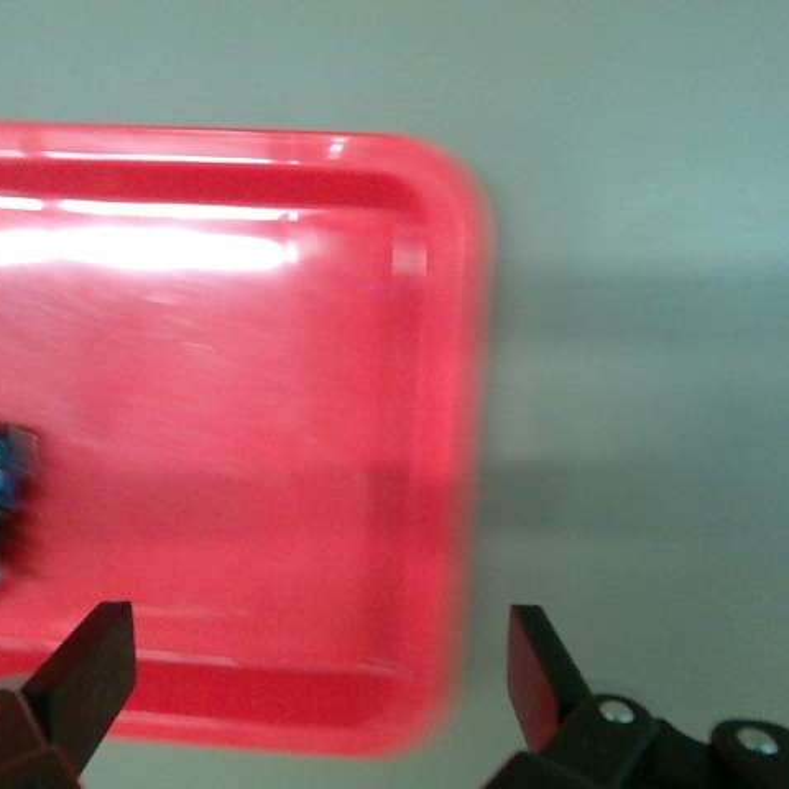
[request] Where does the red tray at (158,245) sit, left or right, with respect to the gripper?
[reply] left
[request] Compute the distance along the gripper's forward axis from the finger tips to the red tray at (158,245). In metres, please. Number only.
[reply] 0.119
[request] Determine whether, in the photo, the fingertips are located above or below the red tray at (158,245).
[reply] below
